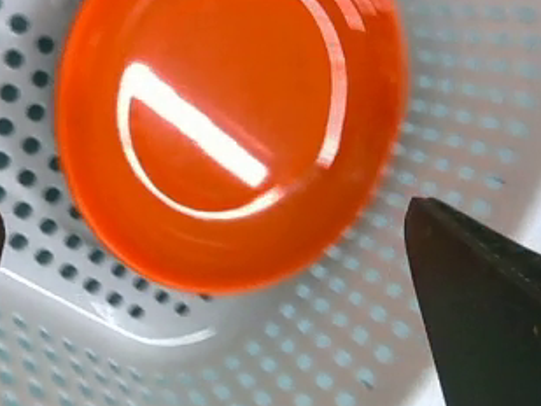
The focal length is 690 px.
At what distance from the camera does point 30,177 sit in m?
0.245

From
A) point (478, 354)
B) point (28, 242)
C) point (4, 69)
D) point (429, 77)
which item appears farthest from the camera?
point (429, 77)

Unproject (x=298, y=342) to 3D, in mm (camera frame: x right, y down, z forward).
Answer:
(11, 57, 293)

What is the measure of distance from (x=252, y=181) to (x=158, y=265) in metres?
0.051

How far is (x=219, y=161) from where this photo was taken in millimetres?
268

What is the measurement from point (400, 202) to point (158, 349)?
0.120m

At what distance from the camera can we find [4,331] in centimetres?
23.3

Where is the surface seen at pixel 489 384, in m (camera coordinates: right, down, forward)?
(0.034, 0.028, 0.111)

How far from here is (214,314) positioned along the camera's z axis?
0.304 m

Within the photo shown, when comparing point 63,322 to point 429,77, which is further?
point 429,77

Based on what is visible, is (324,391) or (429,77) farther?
(429,77)

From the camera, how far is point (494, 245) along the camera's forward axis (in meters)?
0.114

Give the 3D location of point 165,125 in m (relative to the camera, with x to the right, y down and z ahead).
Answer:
(-0.039, -0.029, 0.252)

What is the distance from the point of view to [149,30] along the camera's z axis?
0.238 meters

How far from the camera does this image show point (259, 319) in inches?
12.05

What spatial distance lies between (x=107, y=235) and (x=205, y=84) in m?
0.067

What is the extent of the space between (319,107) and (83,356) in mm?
135

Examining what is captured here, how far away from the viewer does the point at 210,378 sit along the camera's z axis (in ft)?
0.955

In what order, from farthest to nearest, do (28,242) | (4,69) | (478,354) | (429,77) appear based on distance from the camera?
(429,77) > (28,242) > (4,69) > (478,354)

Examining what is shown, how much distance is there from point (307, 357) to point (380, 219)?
66mm

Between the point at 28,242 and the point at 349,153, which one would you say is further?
the point at 349,153

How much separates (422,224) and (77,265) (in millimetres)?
161

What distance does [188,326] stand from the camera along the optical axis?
0.981 ft
